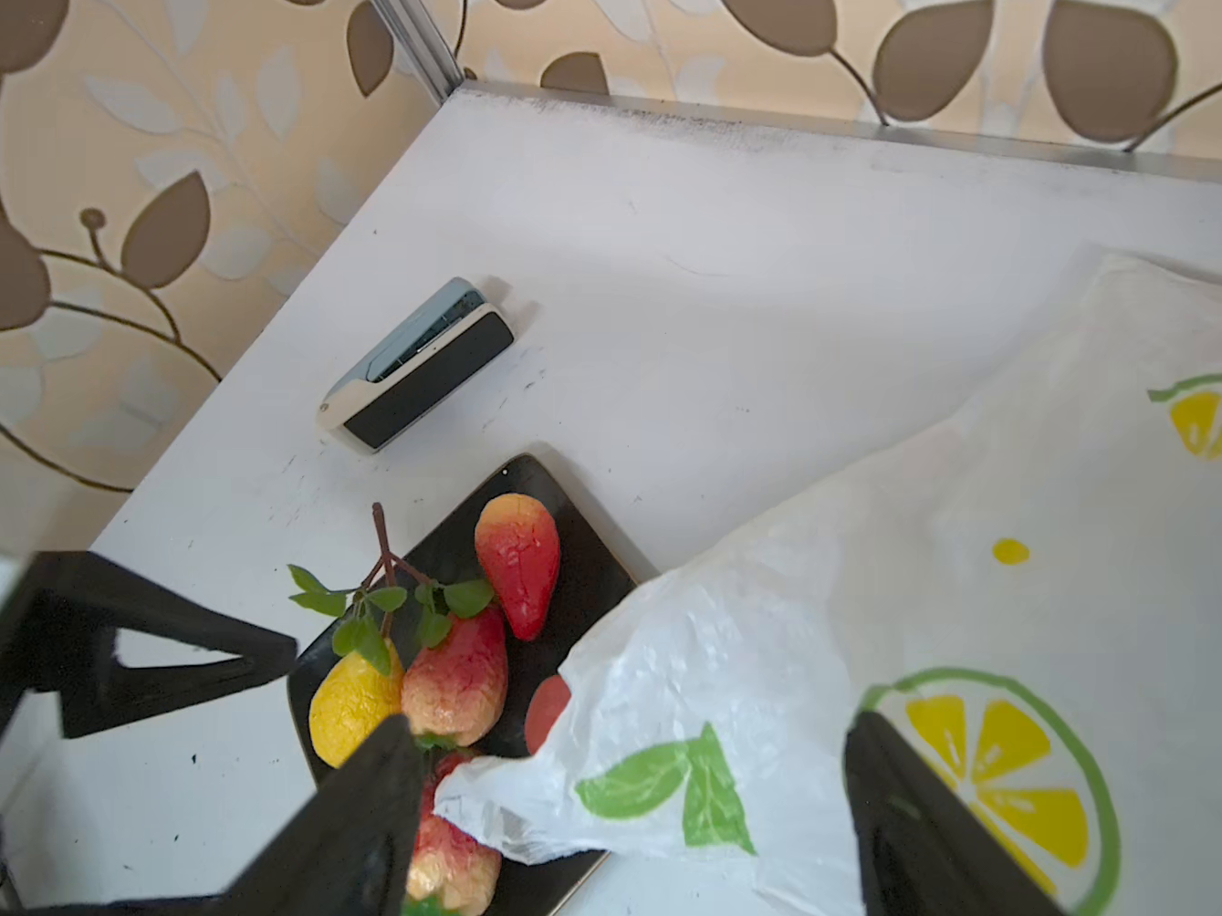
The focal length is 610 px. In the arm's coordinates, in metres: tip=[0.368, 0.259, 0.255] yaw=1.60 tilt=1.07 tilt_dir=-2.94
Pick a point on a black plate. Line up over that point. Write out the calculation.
Black plate: at (596, 581)
Where the gripper would land: (735, 782)
Error right in the picture ≈ -0.088 m
Error up in the picture ≈ 0.101 m
Picture right, in the arm's axes = (cos(yaw), sin(yaw)) = (cos(1.60), sin(1.60)) = (-0.029, 1.000)
Picture up, in the arm's axes = (-sin(yaw), cos(yaw)) = (-1.000, -0.029)
Move = error right · picture right + error up · picture up = -0.088 · (-0.029, 1.000) + 0.101 · (-1.000, -0.029) = (-0.098, -0.091) m
Target = tip + move = (0.368, 0.259) + (-0.098, -0.091) = (0.270, 0.168) m
Distance to move = √((-0.098)² + (-0.091)²) = 0.134 m
Lined up already (within 0.02 m)? 0.134 ≥ 0.02, so no
